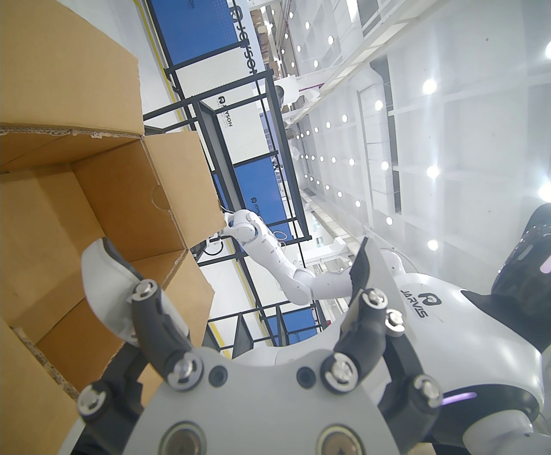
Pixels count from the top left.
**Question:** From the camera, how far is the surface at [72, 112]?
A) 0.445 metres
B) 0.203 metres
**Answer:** B

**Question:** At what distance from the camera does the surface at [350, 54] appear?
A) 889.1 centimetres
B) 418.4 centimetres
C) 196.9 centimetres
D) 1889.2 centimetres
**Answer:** B

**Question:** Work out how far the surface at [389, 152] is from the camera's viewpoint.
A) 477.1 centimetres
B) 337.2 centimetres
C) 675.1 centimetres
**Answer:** A

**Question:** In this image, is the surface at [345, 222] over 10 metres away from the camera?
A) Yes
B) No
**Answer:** B

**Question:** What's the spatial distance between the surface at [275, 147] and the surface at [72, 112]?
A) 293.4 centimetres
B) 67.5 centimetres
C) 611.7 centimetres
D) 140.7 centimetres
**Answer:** A

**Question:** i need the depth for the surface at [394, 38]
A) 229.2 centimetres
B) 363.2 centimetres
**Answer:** B

